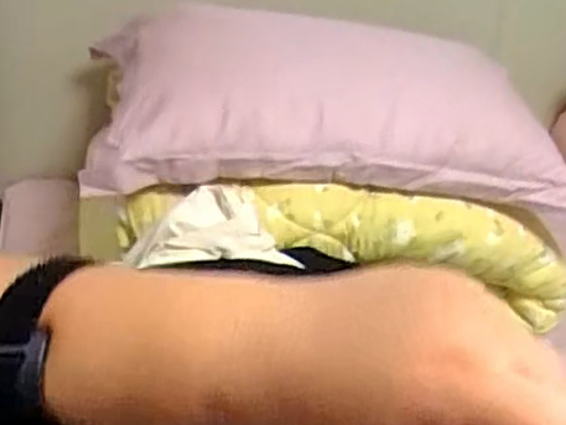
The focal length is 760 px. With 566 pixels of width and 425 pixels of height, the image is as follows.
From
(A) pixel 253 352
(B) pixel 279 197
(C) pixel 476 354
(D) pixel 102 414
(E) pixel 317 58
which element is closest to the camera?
(C) pixel 476 354

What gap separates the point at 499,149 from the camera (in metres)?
1.109

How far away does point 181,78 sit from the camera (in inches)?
45.99

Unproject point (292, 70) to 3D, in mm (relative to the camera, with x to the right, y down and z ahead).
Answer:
(15, -215, 1149)

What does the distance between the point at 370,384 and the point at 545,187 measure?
0.915 m

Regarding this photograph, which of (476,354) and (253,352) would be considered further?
(253,352)

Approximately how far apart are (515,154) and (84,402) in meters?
0.927

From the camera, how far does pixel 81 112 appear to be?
141.9 cm

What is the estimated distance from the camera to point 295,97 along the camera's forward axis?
1170 mm

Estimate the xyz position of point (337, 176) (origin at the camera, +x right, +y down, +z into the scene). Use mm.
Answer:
(74, -49, 1027)

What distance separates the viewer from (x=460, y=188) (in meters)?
1.076

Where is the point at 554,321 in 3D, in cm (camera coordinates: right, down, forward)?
(43.3, 17.4, 119.8)

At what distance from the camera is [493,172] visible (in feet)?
3.601

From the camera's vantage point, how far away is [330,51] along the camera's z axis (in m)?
1.175

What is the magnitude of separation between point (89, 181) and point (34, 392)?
71.6 cm

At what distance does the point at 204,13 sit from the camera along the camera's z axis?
110.7 cm

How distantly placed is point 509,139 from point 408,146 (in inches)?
5.80

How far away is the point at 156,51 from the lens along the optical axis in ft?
3.760

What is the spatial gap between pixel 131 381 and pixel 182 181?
0.761 metres

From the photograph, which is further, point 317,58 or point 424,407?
point 317,58

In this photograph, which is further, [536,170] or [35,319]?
[536,170]

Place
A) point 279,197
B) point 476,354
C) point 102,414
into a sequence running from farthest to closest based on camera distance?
point 279,197 → point 102,414 → point 476,354

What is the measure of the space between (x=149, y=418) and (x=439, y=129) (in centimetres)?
93.4
